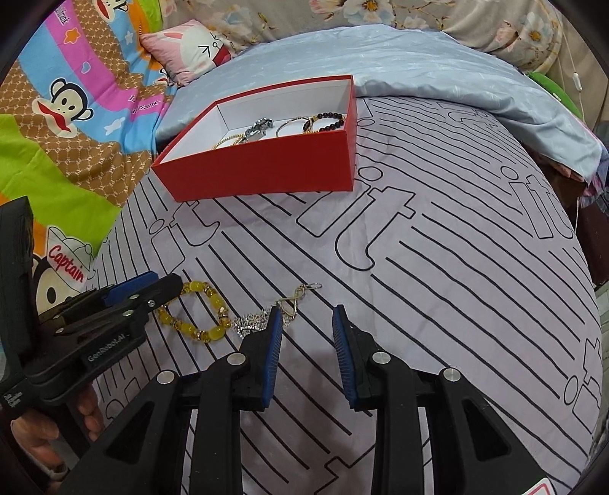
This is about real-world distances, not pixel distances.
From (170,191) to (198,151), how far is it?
8.6 centimetres

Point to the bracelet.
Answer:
(206, 312)

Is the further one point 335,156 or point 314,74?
point 314,74

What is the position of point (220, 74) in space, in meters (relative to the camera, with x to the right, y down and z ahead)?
(-0.285, -0.604, 0.574)

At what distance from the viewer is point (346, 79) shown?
0.840 feet

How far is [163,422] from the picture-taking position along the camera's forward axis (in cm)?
4.5

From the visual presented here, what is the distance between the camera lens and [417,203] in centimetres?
19.2

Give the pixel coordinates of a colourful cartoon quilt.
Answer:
(57, 114)

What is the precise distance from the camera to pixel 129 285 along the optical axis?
0.160 meters

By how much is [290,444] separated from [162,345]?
5.49 inches

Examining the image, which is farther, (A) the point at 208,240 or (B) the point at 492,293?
(A) the point at 208,240

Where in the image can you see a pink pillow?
[190, 50]

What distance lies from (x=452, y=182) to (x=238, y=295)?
0.229 meters

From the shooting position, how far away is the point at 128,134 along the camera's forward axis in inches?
15.77

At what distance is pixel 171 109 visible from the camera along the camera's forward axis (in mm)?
477

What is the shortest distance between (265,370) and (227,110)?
0.396 metres

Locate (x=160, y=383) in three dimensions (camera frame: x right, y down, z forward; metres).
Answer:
(-0.049, 0.043, 0.060)

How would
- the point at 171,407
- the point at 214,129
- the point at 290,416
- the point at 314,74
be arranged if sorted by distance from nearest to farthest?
the point at 171,407
the point at 290,416
the point at 214,129
the point at 314,74

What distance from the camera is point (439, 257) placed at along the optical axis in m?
0.162

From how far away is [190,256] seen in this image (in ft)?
0.721
